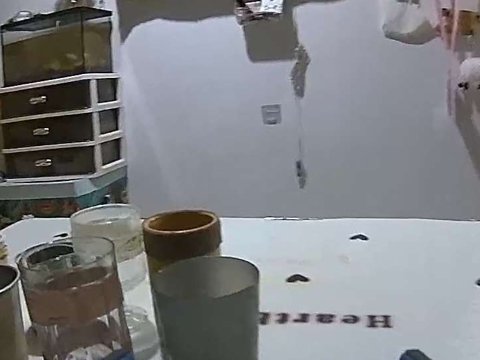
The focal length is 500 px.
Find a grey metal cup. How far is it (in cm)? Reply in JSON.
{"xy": [207, 300], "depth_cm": 30.6}
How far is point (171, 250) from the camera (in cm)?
41.3
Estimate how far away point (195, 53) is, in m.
1.35
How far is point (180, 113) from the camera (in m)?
1.42
